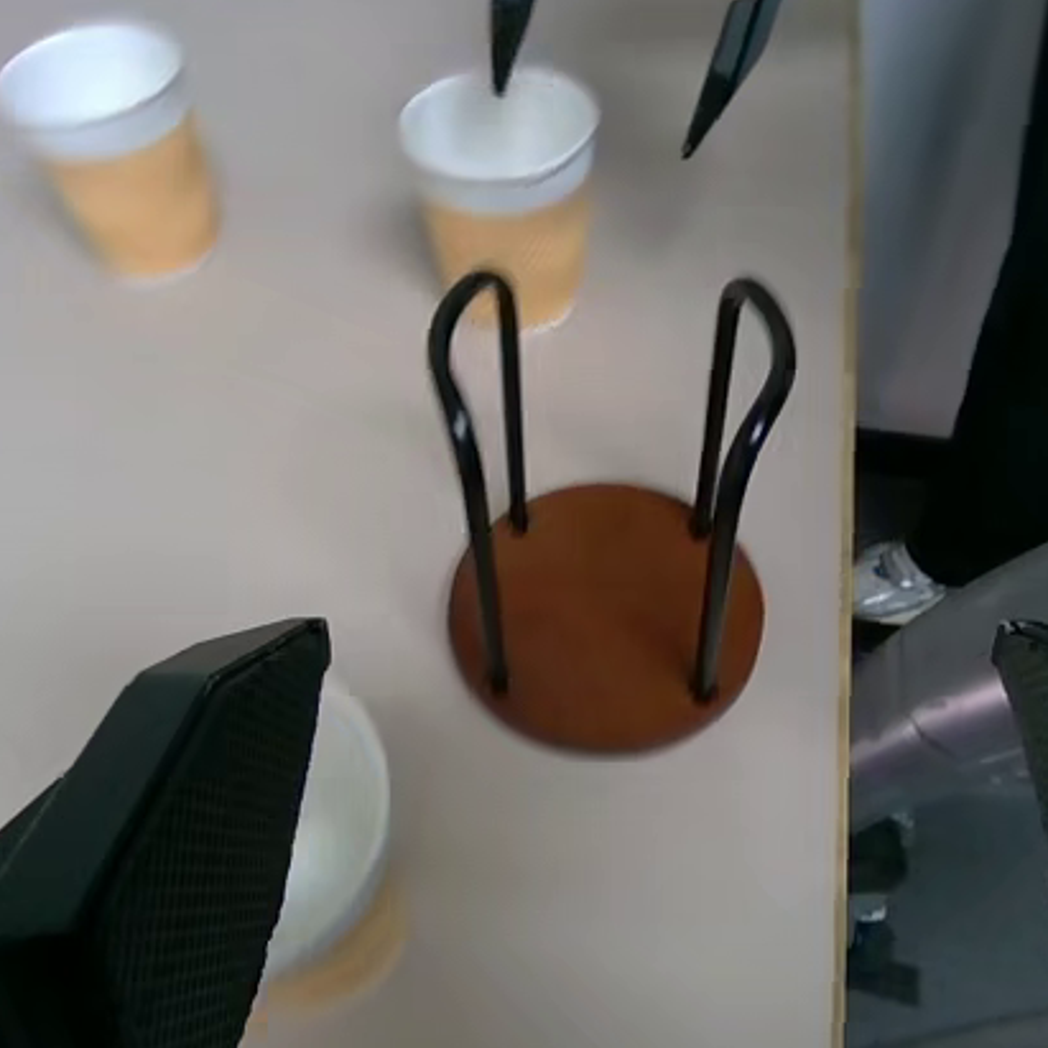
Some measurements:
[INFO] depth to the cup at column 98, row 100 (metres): 0.414
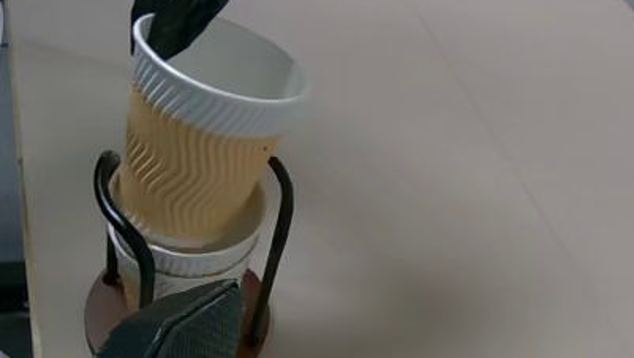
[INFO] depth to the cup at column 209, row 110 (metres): 0.232
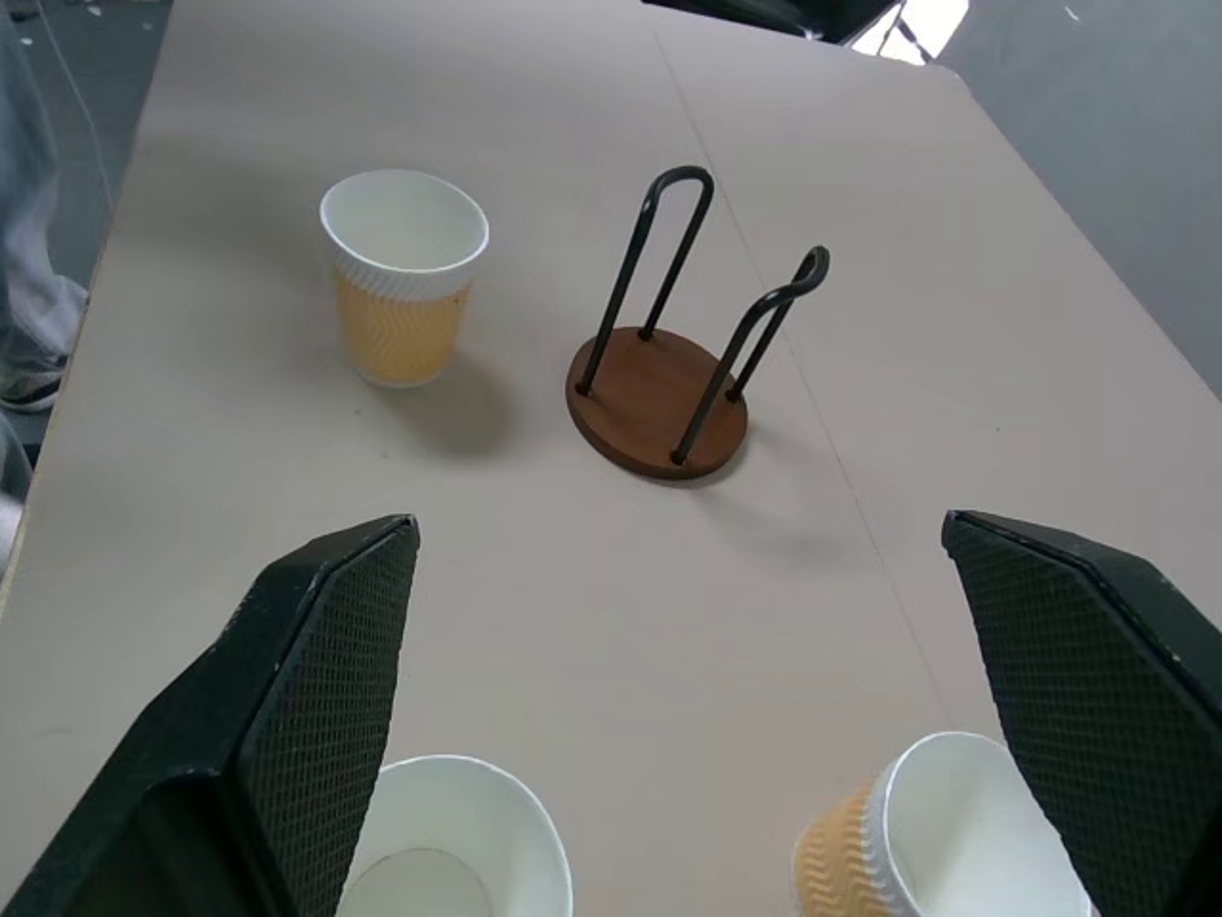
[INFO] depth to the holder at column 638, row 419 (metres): 0.400
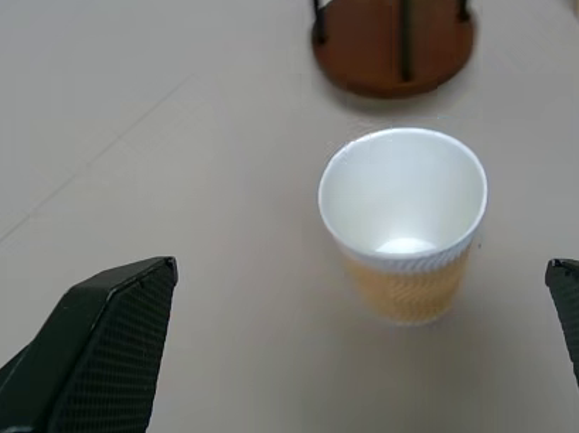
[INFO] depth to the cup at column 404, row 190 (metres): 0.285
